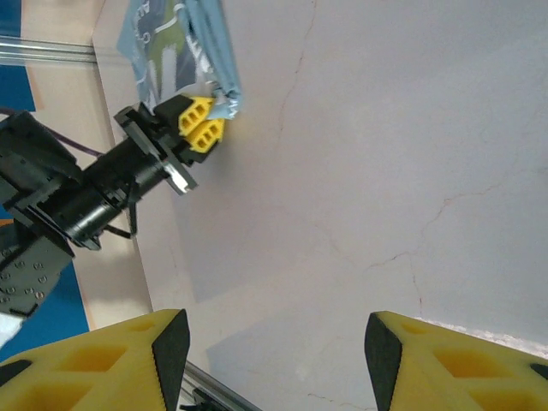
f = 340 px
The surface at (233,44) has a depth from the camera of 0.350m.
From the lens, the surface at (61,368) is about 0.062m away.
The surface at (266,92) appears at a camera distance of 0.324m.
